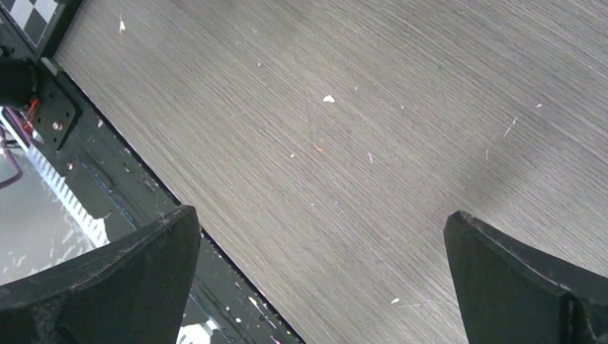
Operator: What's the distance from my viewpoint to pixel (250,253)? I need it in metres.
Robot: 0.431 metres
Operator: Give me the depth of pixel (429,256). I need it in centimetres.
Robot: 34.7 centimetres
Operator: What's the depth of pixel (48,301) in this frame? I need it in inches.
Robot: 2.9 inches
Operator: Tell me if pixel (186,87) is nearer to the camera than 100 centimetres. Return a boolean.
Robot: true
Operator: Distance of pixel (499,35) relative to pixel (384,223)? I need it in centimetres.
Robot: 17.6 centimetres
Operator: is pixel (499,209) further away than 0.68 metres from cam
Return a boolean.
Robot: false
